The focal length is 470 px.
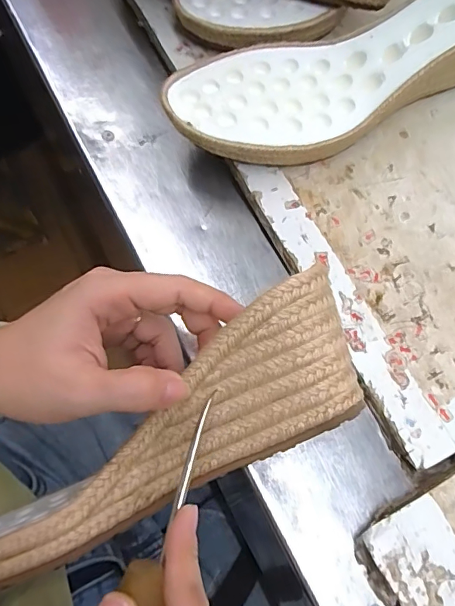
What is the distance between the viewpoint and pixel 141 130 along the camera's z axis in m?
0.36

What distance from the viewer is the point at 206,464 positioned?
241mm

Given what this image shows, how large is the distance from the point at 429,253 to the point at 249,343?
155 millimetres

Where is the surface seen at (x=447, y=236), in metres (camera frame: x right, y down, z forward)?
(0.150, -0.045, 0.308)

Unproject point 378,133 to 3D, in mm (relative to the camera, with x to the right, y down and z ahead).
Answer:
(112, -124, 336)

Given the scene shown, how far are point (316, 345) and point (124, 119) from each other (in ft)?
0.81

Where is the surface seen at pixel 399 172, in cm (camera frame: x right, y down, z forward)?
(12.3, -9.2, 32.5)

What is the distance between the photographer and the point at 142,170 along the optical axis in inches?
13.59

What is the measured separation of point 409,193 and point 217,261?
0.14 meters

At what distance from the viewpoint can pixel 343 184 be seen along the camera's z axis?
322 mm

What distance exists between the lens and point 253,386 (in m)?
0.23

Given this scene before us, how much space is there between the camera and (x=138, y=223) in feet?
1.08

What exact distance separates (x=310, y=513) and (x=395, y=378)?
92 mm

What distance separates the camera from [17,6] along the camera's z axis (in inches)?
16.02

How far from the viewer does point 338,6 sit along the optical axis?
1.124 ft

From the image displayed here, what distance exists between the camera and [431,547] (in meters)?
0.24

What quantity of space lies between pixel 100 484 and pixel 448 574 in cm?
18.4
